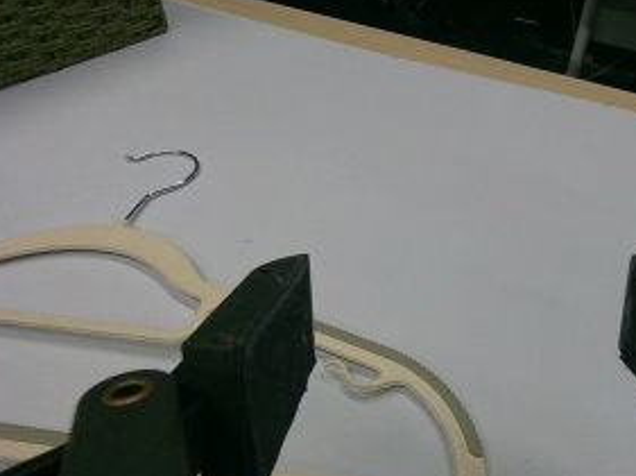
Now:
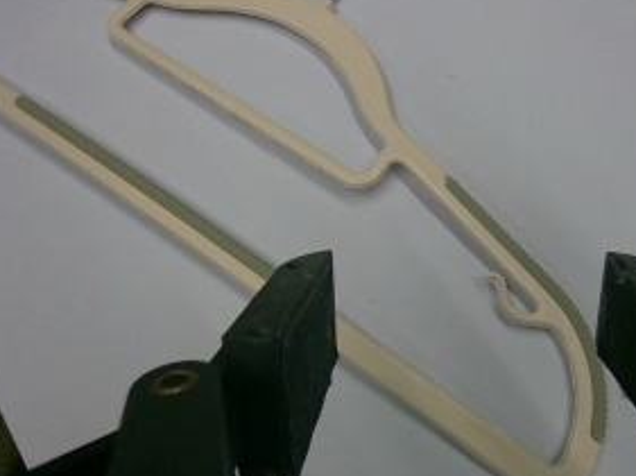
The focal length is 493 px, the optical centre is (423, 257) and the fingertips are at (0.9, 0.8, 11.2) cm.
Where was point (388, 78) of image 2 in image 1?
[191, 256]
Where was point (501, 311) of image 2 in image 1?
[349, 390]
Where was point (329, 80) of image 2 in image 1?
[136, 275]
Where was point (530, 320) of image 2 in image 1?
[378, 383]
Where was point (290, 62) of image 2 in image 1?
[95, 272]
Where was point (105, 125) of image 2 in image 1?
out of view
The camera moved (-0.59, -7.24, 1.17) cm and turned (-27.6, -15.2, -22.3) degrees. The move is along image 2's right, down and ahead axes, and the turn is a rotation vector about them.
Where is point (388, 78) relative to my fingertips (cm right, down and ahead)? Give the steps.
Same point in image 1: (191, 256)
Lens distortion: small
Corrected for the turn = (191, 256) rotated by (27.6, 15.2, 22.3) degrees = (378, -60)
Disparity in y = -60 - 78 = -138 px
Pixels from centre = -60 - 257 = -317 px
Depth = (focal length · move down - pixels from centre · move ahead) / disparity = (493 · (-7.24) - (-317) · 1.17) / (-138) = (-3569.32 - (-370.89)) / (-138) = -3198.43 / (-138) = 23.2 cm
Right of the camera = (x - centre x) · depth / focal length = (388 - 423) · 23.2 / 493 = -1.6 cm
Down from the camera = (y - centre y) · depth / focal length = (78 - 257) · 23.2 / 493 = -8.4 cm
Offset = (right, down, depth) - fingertips = (-1.6, -8.4, 23.2) - (0.9, 0.8, 11.2) = (-2.5, -9.2, 12.0) cm
Between the fingers? no
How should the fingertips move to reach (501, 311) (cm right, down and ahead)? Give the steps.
Same point in image 1: (349, 390)
Lens distortion: small
Corrected for the turn = (349, 390) rotated by (27.6, 15.2, 22.3) degrees = (482, 140)
Disparity in y = 140 - 311 = -171 px
Pixels from centre = 140 - 257 = -117 px
Depth = (focal length · move down - pixels from centre · move ahead) / disparity = (493 · (-7.24) - (-117) · 1.17) / (-171) = (-3569.32 - (-136.89)) / (-171) = -3432.43 / (-171) = 20.1 cm
Right of the camera = (x - centre x) · depth / focal length = (501 - 423) · 20.1 / 493 = 3.2 cm
Down from the camera = (y - centre y) · depth / focal length = (311 - 257) · 20.1 / 493 = 2.2 cm
Offset = (right, down, depth) - fingertips = (3.2, 2.2, 20.1) - (0.9, 0.8, 11.2) = (2.3, 1.4, 8.9) cm
Between the fingers? no
